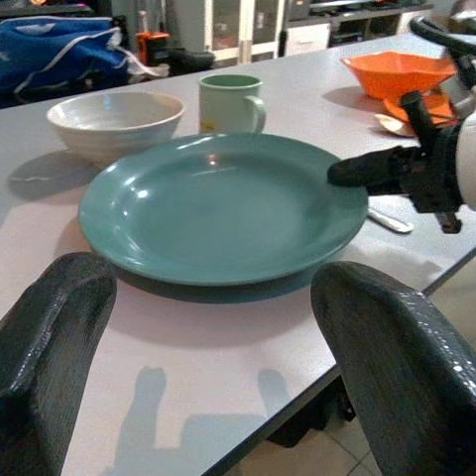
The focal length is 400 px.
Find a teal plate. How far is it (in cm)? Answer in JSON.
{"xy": [222, 208], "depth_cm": 35.3}
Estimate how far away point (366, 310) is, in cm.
7.9
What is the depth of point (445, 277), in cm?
29.4
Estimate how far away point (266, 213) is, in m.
0.34
